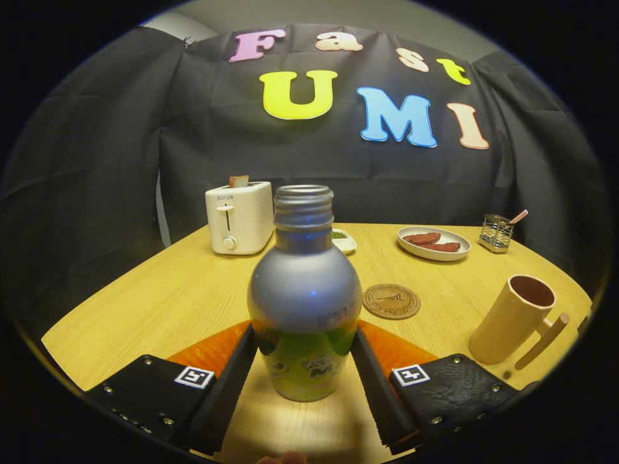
Input: What depth would a depth sensor at the camera report for the spot at pixel 275,386?
Output: 13 cm
Input: For this image, determine the depth of the spot at pixel 461,177.
Output: 73 cm
Input: What depth would a depth sensor at the camera report for the bottle at 303,296?
Output: 9 cm
Input: What distance separates the spot at pixel 354,181 from the camera?
Output: 75 cm
Input: distance from camera to the spot at pixel 204,352?
Output: 9 cm
Input: How far away from the viewer does the spot at pixel 425,176 sit?
Output: 74 cm
Input: i need the depth for the spot at pixel 247,129
Output: 69 cm
